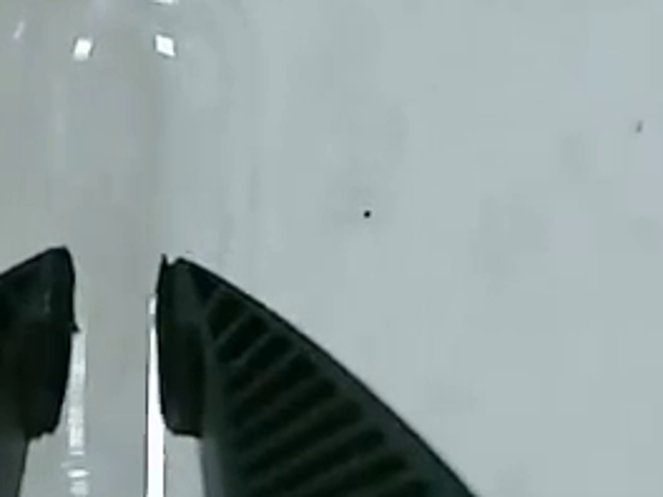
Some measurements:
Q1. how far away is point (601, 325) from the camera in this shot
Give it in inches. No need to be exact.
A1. 9 inches.

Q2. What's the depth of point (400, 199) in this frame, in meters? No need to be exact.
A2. 0.21 meters.

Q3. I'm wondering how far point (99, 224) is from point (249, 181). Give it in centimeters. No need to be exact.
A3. 3 centimeters.

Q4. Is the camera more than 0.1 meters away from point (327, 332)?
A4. Yes.

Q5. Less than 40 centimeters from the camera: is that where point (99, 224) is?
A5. Yes.

